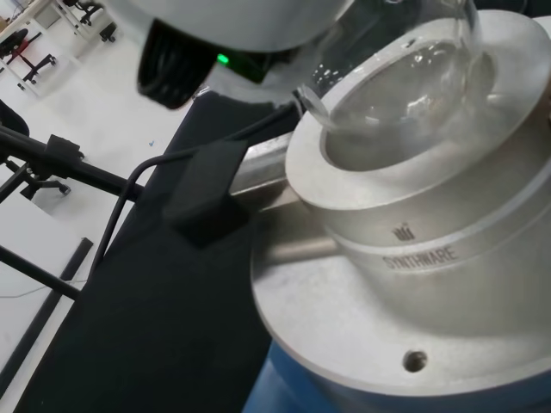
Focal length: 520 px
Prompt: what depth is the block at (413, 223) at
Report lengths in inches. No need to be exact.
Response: Maybe 5 in.

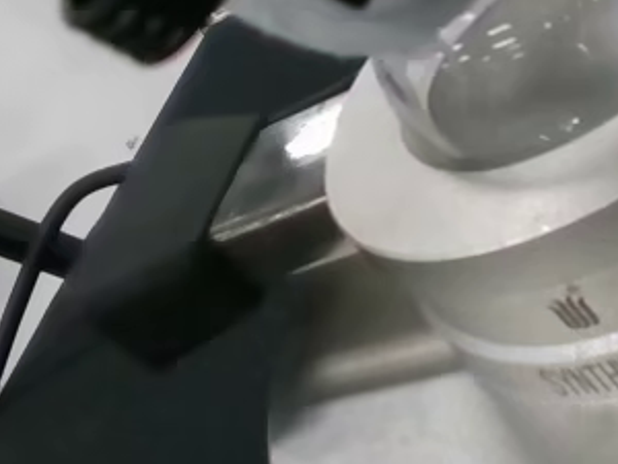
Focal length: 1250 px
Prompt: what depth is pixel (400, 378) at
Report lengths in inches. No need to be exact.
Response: Maybe 7 in.

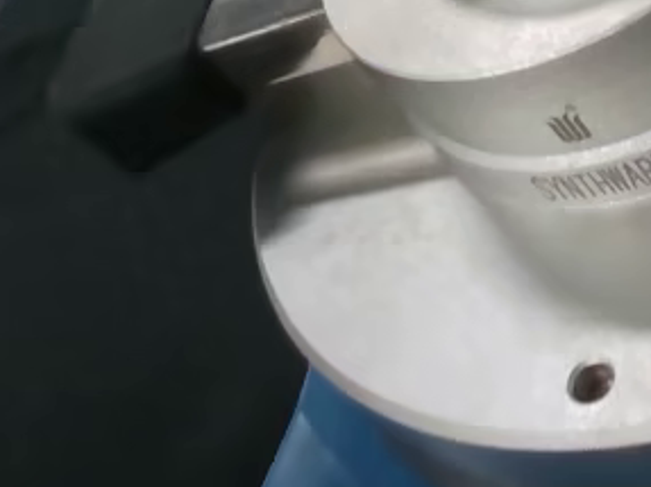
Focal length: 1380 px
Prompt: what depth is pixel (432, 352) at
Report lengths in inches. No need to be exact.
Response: Maybe 7 in.

